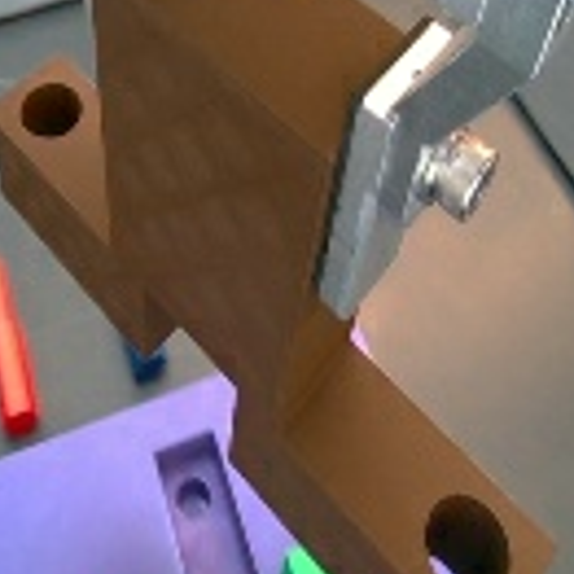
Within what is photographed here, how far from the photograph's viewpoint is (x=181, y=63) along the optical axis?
0.441ft

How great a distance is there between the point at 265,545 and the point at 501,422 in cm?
18.7

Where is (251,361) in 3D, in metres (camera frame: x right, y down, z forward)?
(-0.009, 0.014, 0.170)

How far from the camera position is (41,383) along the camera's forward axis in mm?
428

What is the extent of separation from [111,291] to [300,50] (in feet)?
0.342

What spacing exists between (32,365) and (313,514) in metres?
0.302

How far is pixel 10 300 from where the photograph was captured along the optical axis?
1.489 feet

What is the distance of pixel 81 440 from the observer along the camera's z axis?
0.356m

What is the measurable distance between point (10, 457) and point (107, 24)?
0.251 metres

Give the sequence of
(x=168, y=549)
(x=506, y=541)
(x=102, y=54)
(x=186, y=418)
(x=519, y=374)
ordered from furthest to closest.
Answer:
(x=519, y=374), (x=186, y=418), (x=168, y=549), (x=506, y=541), (x=102, y=54)

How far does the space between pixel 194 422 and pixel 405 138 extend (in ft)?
0.899

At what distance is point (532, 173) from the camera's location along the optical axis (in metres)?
0.563

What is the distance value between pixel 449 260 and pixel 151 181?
379 mm

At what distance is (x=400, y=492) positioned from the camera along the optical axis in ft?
0.582

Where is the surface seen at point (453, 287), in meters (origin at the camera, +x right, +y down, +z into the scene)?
(0.115, 0.000, 0.503)

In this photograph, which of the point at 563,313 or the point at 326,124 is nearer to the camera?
the point at 326,124

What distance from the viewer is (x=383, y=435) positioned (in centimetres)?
18.4

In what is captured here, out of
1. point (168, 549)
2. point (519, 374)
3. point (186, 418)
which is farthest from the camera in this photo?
point (519, 374)

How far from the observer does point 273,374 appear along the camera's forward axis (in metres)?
0.165

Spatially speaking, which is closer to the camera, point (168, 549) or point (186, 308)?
point (186, 308)

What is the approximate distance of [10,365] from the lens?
1.336 ft

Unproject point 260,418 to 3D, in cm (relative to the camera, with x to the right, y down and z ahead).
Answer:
(-0.7, 2.6, 18.1)

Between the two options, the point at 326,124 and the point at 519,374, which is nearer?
the point at 326,124
